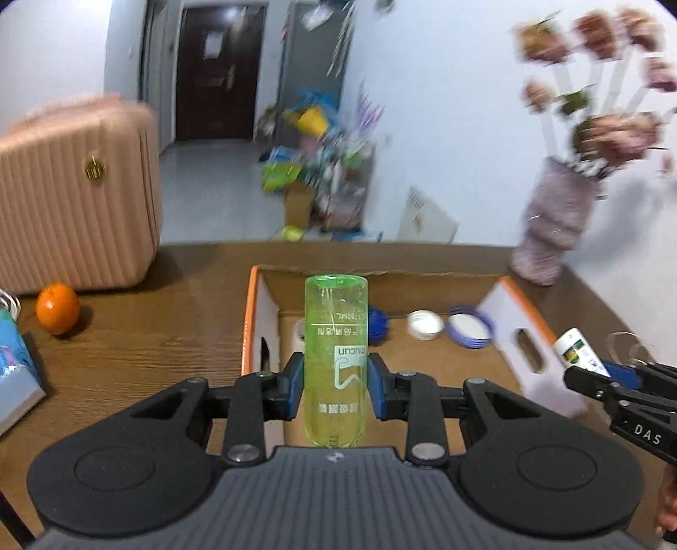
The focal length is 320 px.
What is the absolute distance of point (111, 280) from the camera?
0.338m

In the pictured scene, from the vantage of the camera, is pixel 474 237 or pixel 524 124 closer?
pixel 524 124

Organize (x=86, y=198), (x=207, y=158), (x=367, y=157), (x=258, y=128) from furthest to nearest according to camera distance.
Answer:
1. (x=258, y=128)
2. (x=207, y=158)
3. (x=367, y=157)
4. (x=86, y=198)

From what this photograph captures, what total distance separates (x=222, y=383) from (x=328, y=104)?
2.438 meters

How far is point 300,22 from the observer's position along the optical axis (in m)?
2.039

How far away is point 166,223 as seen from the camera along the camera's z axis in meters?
2.071

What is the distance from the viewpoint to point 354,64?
7.077ft

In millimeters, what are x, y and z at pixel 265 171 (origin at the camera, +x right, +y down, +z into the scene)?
(-618, -949, 2552)

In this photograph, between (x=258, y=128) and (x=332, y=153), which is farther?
(x=258, y=128)

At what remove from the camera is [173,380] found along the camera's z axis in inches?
11.02

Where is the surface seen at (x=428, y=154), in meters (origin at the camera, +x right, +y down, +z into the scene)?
(0.416, -0.581, 1.319)

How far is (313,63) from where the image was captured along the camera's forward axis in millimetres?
2306

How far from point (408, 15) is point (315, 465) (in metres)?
2.002

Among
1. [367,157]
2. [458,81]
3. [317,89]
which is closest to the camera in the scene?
[458,81]

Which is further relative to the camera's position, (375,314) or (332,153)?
(332,153)

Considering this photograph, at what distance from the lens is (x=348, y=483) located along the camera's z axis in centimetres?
4.9

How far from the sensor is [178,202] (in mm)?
2363

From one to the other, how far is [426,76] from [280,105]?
66.32 inches

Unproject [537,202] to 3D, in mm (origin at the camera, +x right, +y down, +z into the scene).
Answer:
(373, -149, 493)

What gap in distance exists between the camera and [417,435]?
0.065 m

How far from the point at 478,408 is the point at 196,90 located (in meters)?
4.804

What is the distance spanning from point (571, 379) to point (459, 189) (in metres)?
1.087

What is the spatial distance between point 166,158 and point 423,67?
10.857 ft
